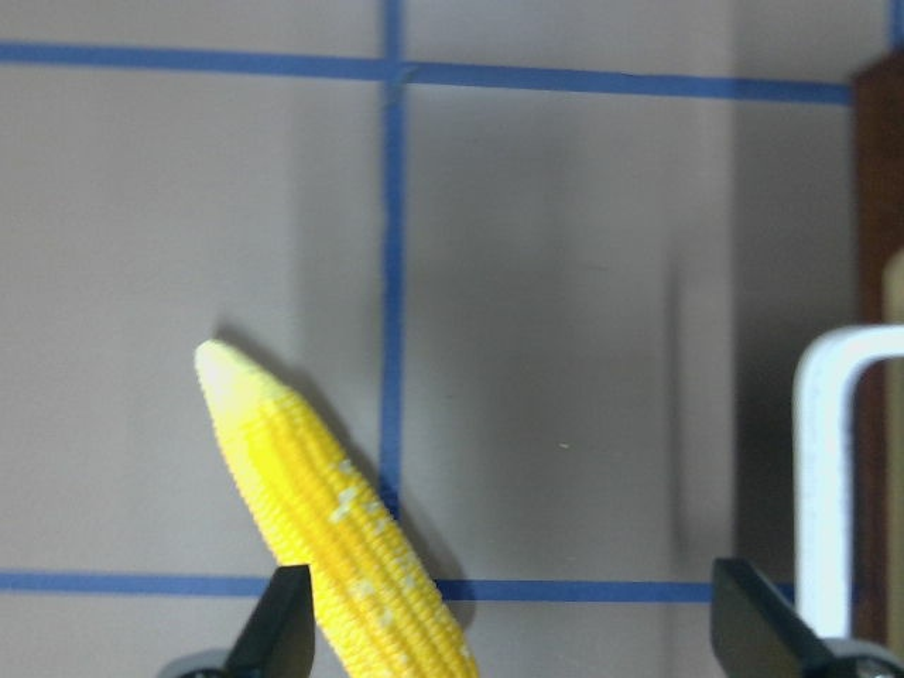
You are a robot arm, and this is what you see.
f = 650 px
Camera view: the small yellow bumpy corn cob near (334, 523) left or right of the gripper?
Left.
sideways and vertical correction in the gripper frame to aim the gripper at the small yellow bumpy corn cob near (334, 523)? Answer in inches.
Left: 2.6 inches, down: 1.5 inches.
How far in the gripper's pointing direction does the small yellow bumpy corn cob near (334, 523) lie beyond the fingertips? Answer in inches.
Approx. 4.9 inches.
